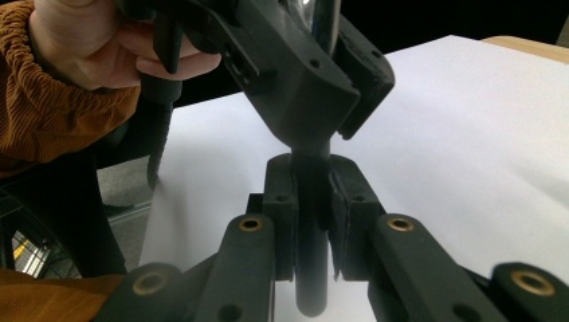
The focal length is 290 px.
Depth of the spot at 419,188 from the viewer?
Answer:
0.235 metres.
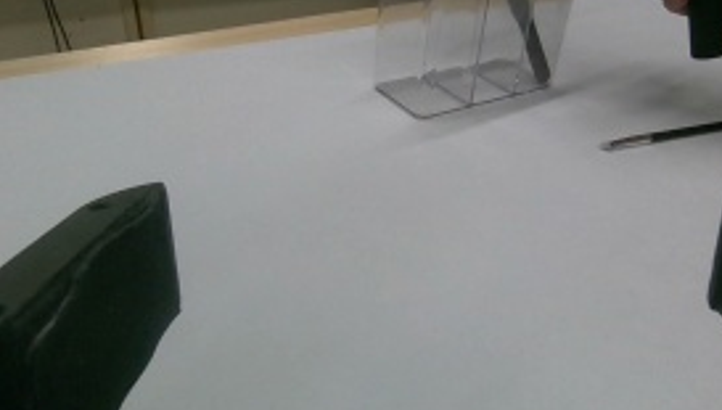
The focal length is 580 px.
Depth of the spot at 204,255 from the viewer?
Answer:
0.254 metres.
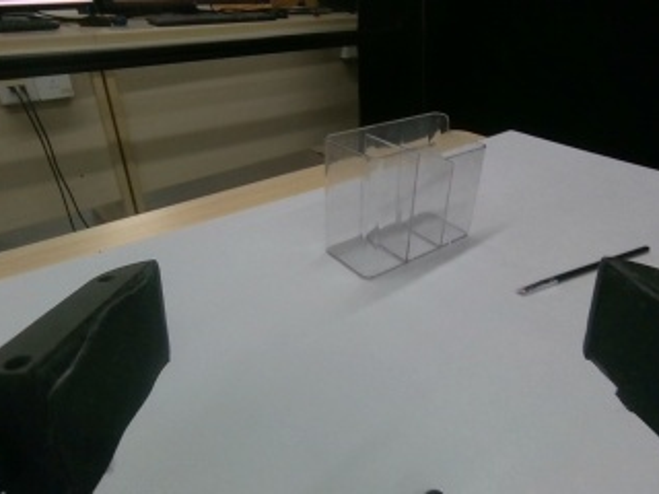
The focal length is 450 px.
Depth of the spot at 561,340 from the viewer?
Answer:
0.291 metres.
